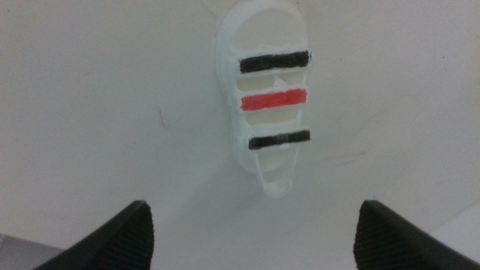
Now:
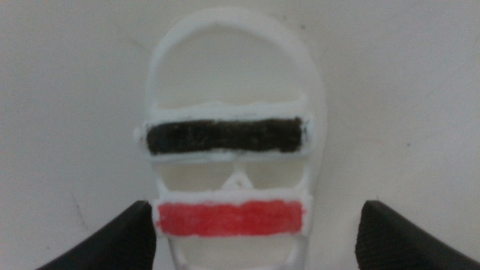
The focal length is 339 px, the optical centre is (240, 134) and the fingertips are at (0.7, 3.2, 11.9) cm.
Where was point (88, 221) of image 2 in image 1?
[166, 121]
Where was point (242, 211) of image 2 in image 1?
[286, 94]
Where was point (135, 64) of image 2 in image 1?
[210, 24]
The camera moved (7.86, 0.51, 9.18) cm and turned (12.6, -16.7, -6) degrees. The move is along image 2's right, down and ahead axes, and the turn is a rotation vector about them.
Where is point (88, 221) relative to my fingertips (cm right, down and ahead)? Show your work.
Match in image 1: (166, 121)
Lens distortion: small
Corrected for the turn = (166, 121) rotated by (-12.6, 16.7, 6) degrees = (264, 194)
Disparity in x = 264 - 88 = 176 px
Pixels from centre = 264 - 240 = 24 px
Depth = (focal length * move right - pixels from centre * move ahead) / disparity = (339 * 7.86 - 24 * 9.18) / 176 = (2664.54 - 220.32) / 176 = 2444.22 / 176 = 13.9 cm
Right of the camera = (x - centre x) * depth / focal length = (88 - 240) * 13.9 / 339 = -6.2 cm
Down from the camera = (y - centre y) * depth / focal length = (221 - 134) * 13.9 / 339 = 3.6 cm
Offset = (right, down, depth) - fingertips = (-6.2, 3.6, 13.9) - (0.7, 3.2, 11.9) = (-6.9, 0.4, 2.0) cm
Between the fingers? no
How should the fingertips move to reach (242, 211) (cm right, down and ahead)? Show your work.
Match in image 1: (286, 94)
Lens distortion: small
Corrected for the turn = (286, 94) rotated by (-12.6, 16.7, 6) degrees = (395, 180)
Disparity in x = 395 - 242 = 153 px
Pixels from centre = 395 - 240 = 155 px
Depth = (focal length * move right - pixels from centre * move ahead) / disparity = (339 * 7.86 - 155 * 9.18) / 153 = (2664.54 - 1422.9) / 153 = 1241.64 / 153 = 8.1 cm
Right of the camera = (x - centre x) * depth / focal length = (242 - 240) * 8.1 / 339 = 0.0 cm
Down from the camera = (y - centre y) * depth / focal length = (211 - 134) * 8.1 / 339 = 1.8 cm
Offset = (right, down, depth) - fingertips = (0.0, 1.8, 8.1) - (0.7, 3.2, 11.9) = (-0.7, -1.4, -3.8) cm
Between the fingers? no
